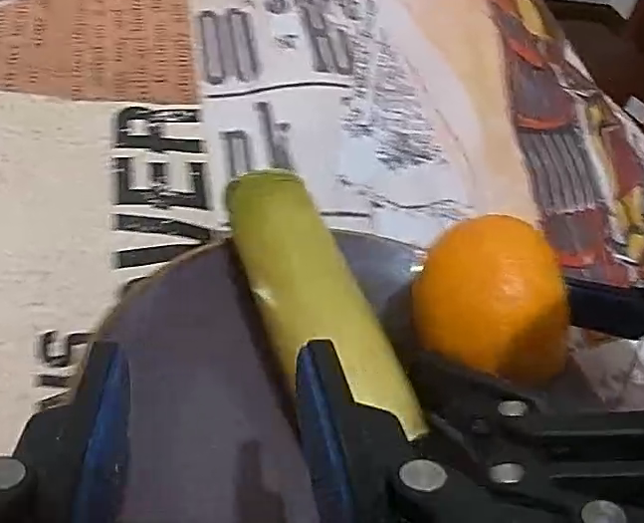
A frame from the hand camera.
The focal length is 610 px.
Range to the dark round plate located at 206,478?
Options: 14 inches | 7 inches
7 inches
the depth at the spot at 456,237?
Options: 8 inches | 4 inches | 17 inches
8 inches
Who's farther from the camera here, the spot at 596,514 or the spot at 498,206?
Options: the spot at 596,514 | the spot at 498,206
the spot at 498,206
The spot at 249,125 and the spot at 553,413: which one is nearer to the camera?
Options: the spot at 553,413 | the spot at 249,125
the spot at 553,413
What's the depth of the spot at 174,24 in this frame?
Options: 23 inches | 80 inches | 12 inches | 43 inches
12 inches
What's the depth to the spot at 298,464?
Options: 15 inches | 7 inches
7 inches
